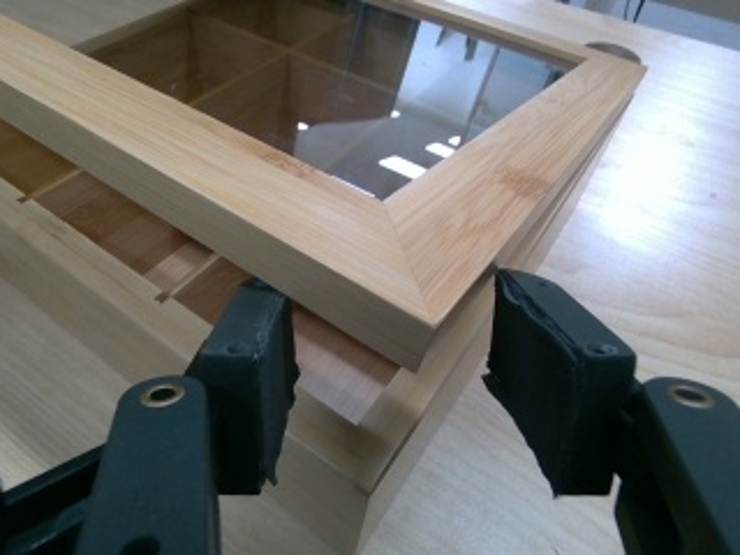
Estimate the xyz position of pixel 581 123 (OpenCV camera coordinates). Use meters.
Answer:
(0.072, -0.052, 0.172)

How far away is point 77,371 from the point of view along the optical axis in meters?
0.21

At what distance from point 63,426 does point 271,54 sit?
201mm

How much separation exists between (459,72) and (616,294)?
0.456 ft

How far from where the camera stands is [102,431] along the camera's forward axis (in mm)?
193

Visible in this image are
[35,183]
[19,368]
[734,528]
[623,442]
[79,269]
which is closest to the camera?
[734,528]

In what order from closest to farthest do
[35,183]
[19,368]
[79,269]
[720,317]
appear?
[79,269] < [19,368] < [35,183] < [720,317]

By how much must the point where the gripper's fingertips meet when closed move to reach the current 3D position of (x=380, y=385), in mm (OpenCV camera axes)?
(-1, 39, 98)

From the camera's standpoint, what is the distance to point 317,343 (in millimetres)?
221

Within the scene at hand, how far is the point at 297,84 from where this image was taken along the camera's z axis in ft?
0.84

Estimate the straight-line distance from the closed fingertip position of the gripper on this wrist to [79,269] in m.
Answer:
0.10

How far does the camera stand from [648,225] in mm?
295

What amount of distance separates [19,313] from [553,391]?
0.783ft

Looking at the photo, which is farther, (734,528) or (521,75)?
(521,75)

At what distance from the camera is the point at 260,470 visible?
0.07 meters

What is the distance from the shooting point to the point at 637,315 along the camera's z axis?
25.0 cm

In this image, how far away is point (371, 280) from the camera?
0.08 metres

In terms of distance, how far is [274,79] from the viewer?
0.839ft

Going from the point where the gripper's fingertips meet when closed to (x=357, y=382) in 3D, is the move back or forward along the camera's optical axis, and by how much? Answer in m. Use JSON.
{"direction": "forward", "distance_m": 0.098}

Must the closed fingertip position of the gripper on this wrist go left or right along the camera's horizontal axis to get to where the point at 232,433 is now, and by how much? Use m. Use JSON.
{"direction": "left", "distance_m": 0.025}

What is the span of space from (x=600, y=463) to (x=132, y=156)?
0.318 feet

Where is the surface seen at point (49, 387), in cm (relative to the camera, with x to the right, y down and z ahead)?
(-13.3, 4.5, 20.2)

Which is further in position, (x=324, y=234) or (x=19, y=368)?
(x=19, y=368)

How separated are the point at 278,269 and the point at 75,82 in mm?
83

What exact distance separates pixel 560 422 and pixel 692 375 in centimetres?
19.5

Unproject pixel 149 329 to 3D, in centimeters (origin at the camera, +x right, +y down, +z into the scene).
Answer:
(-5.7, 1.4, 12.8)
